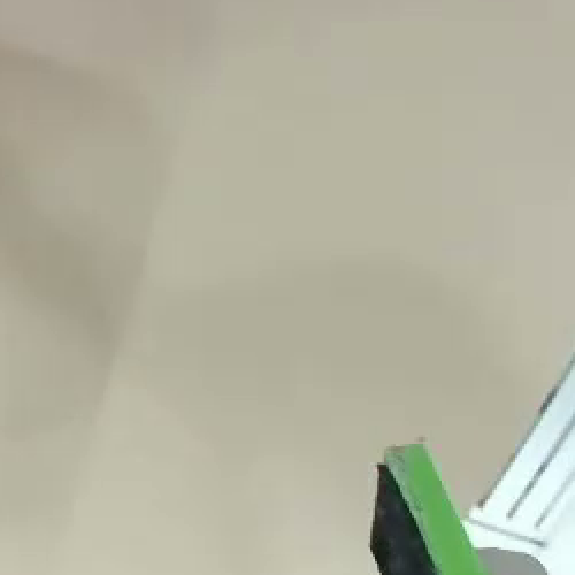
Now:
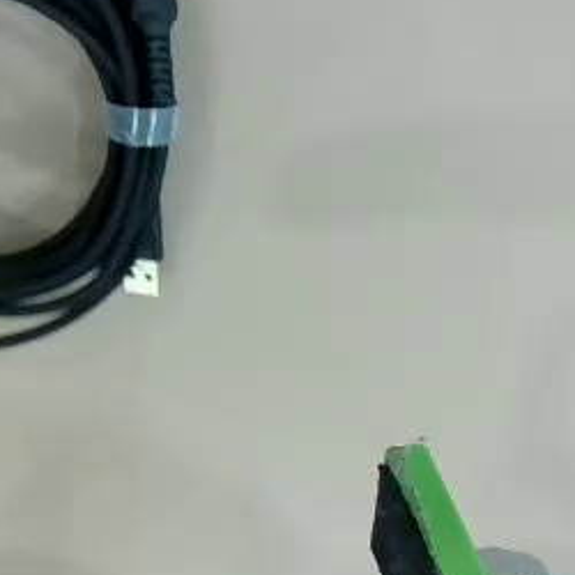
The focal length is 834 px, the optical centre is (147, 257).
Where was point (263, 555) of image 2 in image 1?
[284, 137]
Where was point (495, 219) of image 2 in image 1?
out of view
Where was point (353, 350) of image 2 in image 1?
out of view
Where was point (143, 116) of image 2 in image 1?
out of view
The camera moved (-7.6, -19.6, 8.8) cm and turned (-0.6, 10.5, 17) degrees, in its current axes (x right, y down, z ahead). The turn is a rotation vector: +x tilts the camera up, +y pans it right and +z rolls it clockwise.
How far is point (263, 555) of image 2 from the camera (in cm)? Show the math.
Same point in image 1: (284, 137)
Lens distortion: too large to triangulate
Depth ≈ 33.2 cm
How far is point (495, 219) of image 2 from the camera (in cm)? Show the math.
Same point in image 1: out of view, so can't triangulate
Depth ≈ 27.2 cm
